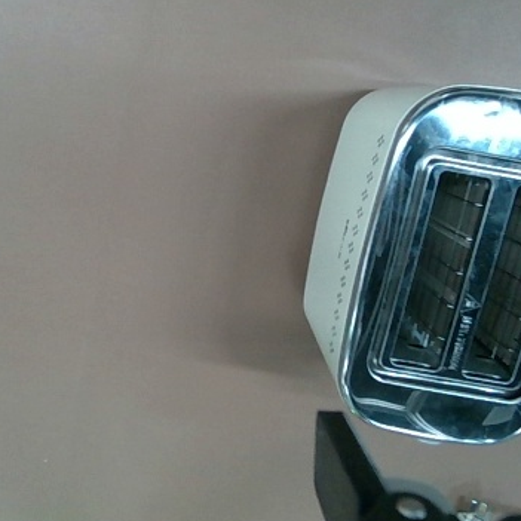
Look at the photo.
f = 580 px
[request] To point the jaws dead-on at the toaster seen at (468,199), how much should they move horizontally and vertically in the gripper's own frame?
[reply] right 20.3 cm and up 4.2 cm
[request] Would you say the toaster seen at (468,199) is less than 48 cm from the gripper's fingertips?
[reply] yes
